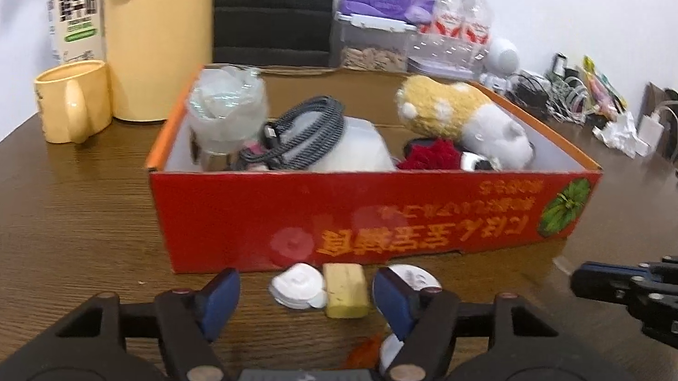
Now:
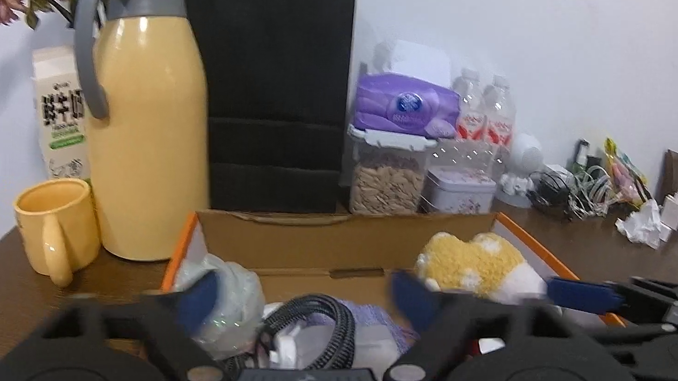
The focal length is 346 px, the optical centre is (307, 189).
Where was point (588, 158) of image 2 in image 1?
[566, 70]
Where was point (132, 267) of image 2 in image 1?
[142, 129]
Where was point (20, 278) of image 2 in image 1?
[36, 150]
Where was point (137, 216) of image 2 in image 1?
[150, 79]
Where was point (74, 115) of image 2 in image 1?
[88, 11]
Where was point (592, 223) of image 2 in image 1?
[570, 128]
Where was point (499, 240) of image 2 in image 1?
[469, 87]
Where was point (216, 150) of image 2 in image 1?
[217, 36]
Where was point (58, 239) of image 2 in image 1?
[79, 97]
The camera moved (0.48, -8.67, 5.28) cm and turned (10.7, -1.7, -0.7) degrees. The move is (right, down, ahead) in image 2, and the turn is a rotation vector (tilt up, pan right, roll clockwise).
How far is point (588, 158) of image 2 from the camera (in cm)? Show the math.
Same point in image 1: (566, 70)
Lens distortion: too large to triangulate
Depth by eye: about 56.1 cm
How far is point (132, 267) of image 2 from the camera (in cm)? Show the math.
Same point in image 1: (142, 129)
Lens distortion: too large to triangulate
Depth by eye: about 32.4 cm
